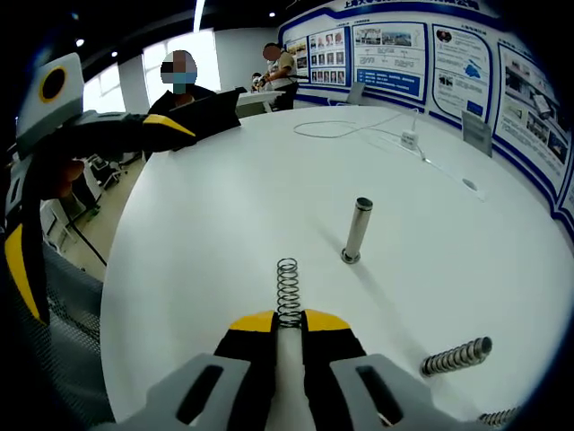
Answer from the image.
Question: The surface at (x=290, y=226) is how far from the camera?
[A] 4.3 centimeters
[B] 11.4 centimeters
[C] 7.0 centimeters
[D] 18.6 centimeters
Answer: D

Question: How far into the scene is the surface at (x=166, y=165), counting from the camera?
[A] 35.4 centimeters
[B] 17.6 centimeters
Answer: A

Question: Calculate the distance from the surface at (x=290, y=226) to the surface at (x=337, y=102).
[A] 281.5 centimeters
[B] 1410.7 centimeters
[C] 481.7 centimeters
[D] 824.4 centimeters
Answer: A

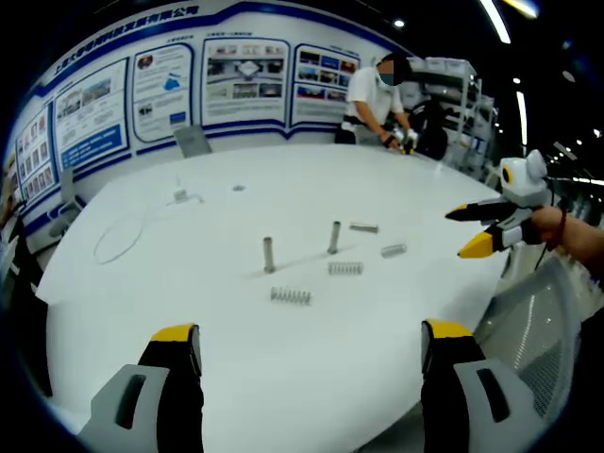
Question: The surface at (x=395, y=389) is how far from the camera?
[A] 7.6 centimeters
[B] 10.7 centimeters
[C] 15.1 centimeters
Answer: C

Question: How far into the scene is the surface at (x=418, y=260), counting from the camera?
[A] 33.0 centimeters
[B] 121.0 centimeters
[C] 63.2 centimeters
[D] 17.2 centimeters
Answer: A

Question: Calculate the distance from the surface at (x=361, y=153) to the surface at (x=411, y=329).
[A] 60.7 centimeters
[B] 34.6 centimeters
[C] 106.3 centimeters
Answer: C

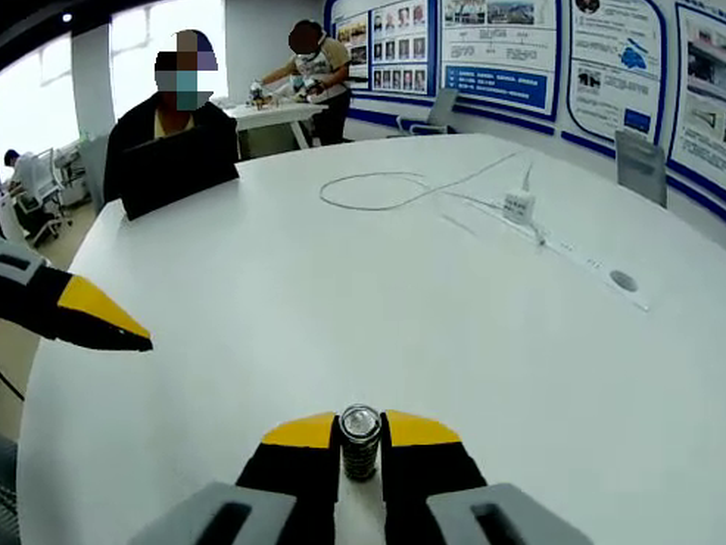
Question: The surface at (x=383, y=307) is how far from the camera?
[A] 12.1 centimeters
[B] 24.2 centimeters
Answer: B

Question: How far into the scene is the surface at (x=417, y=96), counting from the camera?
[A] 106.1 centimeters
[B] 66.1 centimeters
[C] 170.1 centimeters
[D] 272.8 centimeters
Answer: D

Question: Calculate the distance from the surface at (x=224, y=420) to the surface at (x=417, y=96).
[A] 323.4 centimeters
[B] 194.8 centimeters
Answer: A

